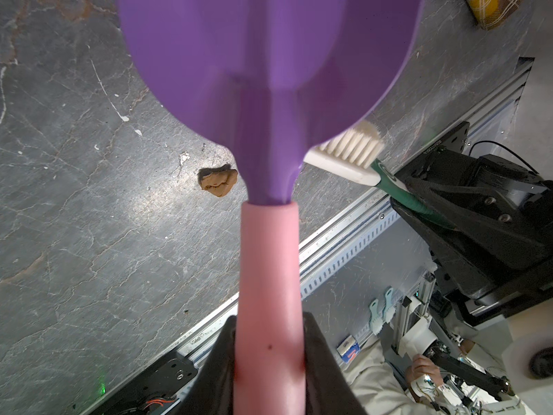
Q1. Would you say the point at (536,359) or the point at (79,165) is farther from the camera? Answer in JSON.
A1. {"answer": "point at (79,165)"}

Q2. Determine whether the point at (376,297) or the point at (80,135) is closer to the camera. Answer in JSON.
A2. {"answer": "point at (80,135)"}

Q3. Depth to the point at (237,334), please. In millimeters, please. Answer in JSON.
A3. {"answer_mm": 66}

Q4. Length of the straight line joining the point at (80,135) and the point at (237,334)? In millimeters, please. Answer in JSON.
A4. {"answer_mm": 175}

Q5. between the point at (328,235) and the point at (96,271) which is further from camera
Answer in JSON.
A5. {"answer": "point at (328,235)"}

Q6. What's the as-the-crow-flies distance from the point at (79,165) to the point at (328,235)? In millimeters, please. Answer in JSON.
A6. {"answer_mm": 319}

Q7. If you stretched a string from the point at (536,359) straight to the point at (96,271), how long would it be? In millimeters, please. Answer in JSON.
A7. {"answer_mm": 306}

